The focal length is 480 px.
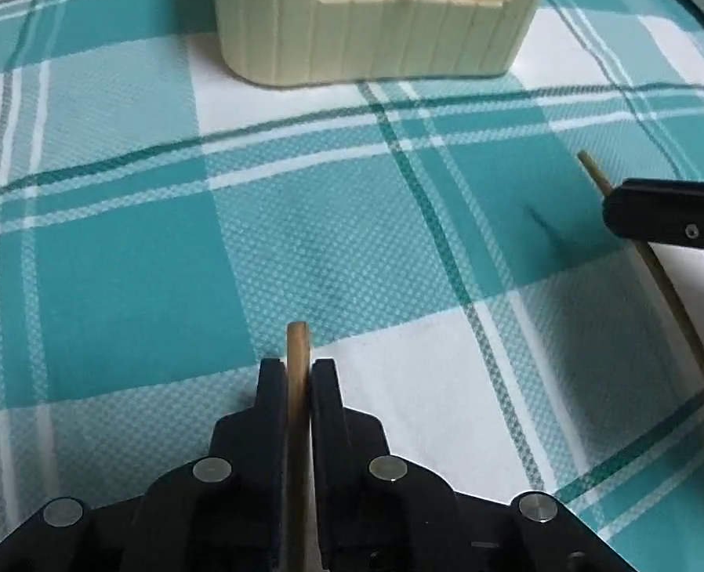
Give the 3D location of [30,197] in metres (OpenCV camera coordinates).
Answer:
(-0.129, -0.034, 0.161)

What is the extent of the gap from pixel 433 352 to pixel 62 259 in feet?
0.448

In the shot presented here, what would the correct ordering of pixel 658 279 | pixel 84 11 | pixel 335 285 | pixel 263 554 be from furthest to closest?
pixel 84 11 > pixel 658 279 > pixel 335 285 > pixel 263 554

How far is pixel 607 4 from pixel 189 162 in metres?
0.351

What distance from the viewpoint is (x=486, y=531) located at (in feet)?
0.240

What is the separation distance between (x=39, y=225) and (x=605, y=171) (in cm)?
25.8

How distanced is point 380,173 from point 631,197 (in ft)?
0.323

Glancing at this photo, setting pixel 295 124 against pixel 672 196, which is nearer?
pixel 672 196

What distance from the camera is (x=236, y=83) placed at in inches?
7.93

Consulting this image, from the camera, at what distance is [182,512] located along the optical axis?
0.066m

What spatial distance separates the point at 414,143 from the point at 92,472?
17.7 centimetres

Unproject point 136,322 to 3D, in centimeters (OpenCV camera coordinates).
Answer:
(-7.1, 1.3, 14.9)

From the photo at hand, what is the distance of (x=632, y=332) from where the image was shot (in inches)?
7.05

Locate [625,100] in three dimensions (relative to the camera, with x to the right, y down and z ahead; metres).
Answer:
(0.172, -0.108, 0.247)

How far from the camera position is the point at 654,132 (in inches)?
9.47

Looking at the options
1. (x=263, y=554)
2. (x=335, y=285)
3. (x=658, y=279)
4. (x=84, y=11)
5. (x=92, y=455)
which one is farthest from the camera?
(x=84, y=11)

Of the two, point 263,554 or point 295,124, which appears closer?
point 263,554

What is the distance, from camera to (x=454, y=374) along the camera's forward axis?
0.160m

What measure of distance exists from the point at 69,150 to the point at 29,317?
7.7 centimetres

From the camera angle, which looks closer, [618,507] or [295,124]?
[618,507]

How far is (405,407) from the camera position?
0.500ft

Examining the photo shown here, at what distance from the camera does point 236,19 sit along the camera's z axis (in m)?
0.174

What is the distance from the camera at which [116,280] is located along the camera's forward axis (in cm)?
15.4
